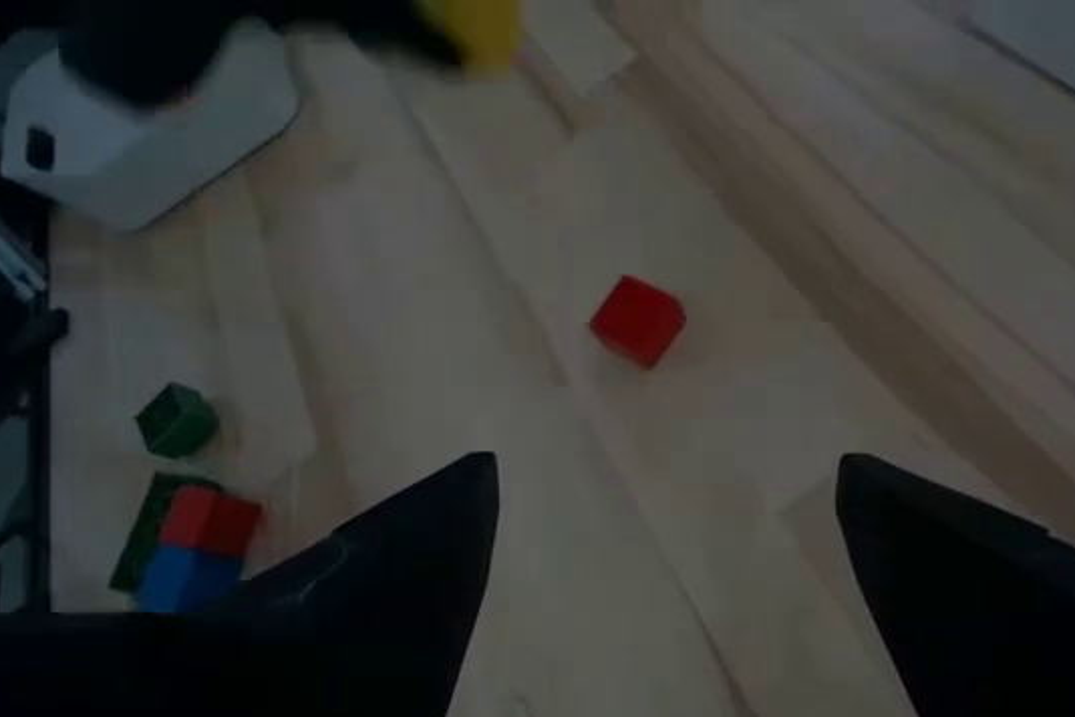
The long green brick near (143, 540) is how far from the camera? 34.1 cm
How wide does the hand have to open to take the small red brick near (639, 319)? 3.5 cm
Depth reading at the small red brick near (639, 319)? 29.3 cm
